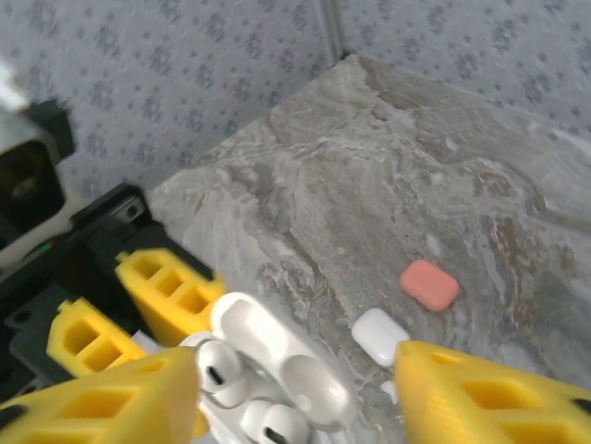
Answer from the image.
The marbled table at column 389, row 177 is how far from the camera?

It's roughly 552 mm from the lens.

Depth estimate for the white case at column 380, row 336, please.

Maybe 395 mm.

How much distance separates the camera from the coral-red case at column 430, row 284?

Approximately 416 mm.

